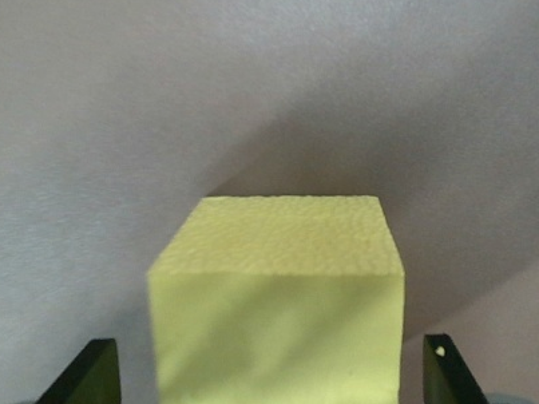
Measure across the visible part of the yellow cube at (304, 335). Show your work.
Real size ≈ 5.4 cm
Endpoints: (154, 335), (400, 335)
Size in pixels = 400 - 154 = 246 px
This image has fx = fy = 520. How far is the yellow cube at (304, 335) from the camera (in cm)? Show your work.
Depth = focal length * real size / size in pixels = 520 * 5.4 / 246 = 11.4 cm
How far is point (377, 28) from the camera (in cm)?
15.7
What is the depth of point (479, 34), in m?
0.157
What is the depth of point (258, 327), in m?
0.112
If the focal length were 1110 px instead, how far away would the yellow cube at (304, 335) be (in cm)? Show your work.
Depth = focal length * real size / size in pixels = 1110 * 5.4 / 246 = 24.4 cm
